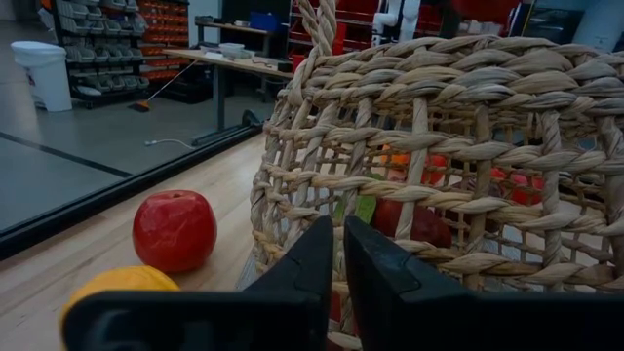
Distance, please: fingertips to the red apple at pixel column 174, row 228. Tell me briefly.
My estimate: 23.6 cm.
